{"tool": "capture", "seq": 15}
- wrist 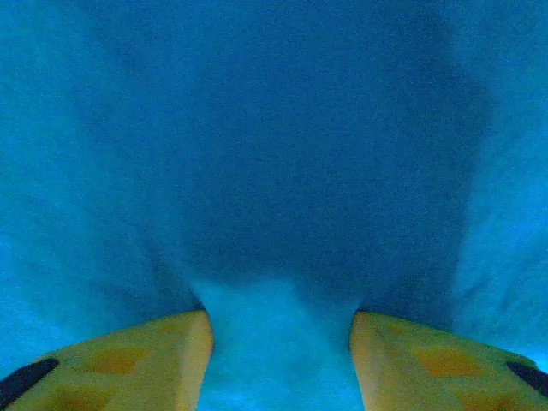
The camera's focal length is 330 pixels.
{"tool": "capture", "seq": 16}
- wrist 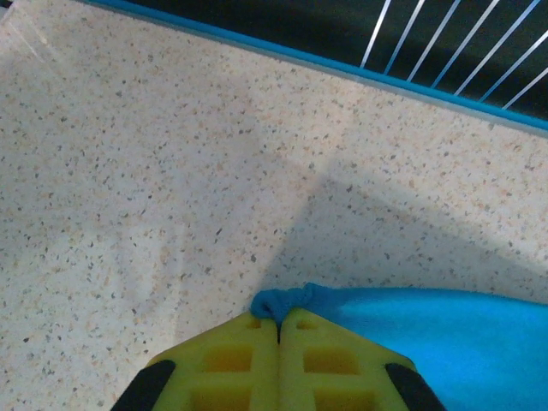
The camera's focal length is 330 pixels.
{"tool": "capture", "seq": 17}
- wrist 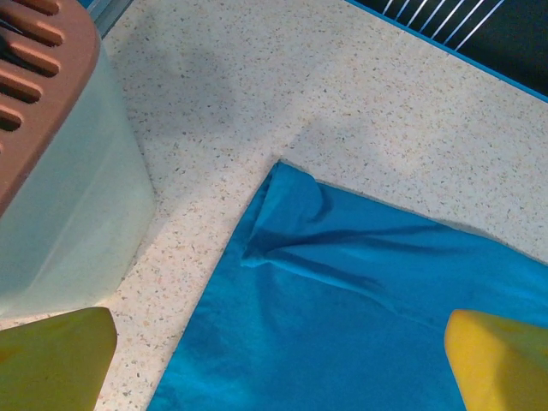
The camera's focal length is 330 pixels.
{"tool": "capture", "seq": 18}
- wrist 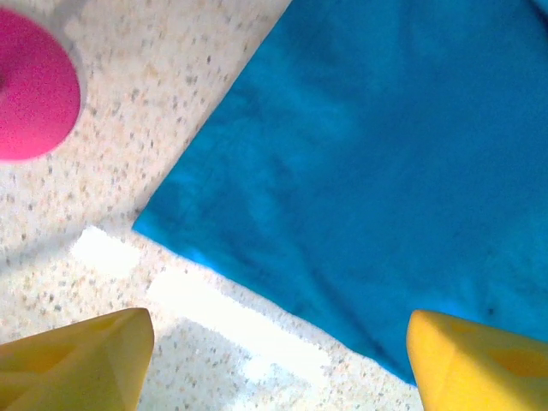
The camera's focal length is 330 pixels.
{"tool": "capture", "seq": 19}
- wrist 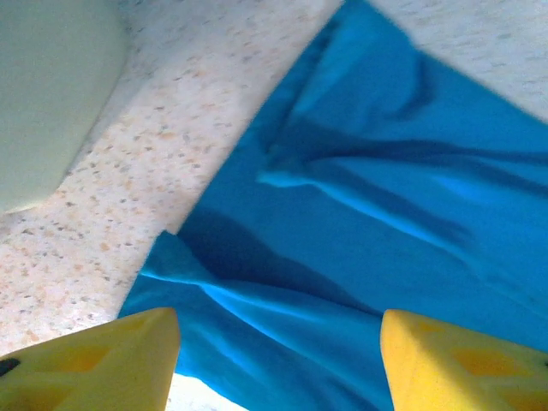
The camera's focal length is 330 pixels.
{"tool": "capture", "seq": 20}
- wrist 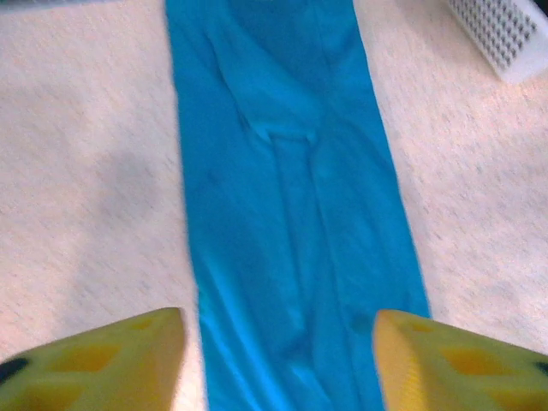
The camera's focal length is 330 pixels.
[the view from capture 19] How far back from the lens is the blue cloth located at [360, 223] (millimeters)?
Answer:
~195 millimetres
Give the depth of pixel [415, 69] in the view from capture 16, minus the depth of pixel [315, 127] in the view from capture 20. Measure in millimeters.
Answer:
-158 millimetres
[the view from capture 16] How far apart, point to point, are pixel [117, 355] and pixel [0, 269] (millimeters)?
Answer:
~87 millimetres
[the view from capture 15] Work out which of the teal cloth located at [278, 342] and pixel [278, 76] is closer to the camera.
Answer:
Pixel [278, 76]
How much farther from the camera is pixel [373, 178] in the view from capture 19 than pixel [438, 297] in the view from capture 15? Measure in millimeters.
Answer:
101 millimetres
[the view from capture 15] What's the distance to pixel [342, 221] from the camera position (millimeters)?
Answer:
~77 millimetres
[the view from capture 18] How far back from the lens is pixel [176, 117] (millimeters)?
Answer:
~186 millimetres
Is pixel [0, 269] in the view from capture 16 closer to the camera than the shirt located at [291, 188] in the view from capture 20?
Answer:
Yes
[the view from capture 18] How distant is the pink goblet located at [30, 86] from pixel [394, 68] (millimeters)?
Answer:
~200 millimetres
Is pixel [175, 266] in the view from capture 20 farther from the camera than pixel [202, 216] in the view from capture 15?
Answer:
Yes
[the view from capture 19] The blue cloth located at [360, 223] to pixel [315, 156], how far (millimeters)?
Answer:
~47 millimetres
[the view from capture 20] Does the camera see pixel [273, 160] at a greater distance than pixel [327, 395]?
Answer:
Yes
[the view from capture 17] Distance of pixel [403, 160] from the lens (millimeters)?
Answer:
~370 millimetres
